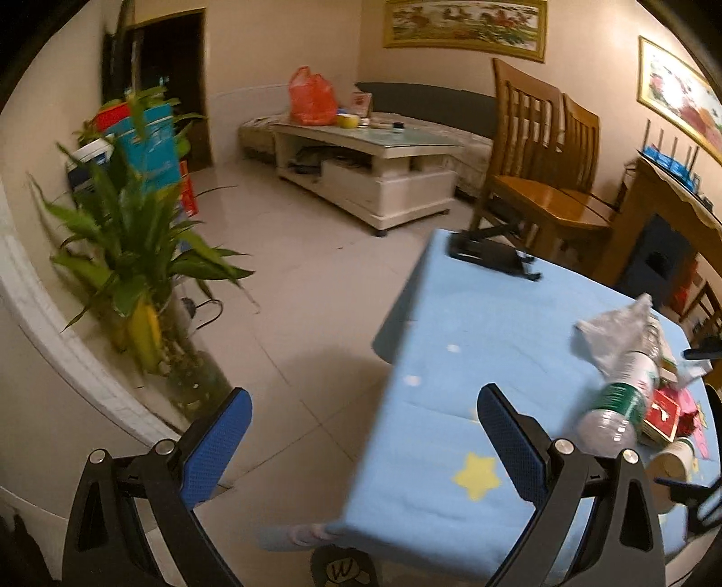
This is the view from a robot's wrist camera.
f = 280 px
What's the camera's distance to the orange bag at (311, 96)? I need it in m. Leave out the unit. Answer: 1.31
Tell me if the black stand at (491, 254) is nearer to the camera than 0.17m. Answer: no
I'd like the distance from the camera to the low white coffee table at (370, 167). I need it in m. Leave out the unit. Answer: 1.25
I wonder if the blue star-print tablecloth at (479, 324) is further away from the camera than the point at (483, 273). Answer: no
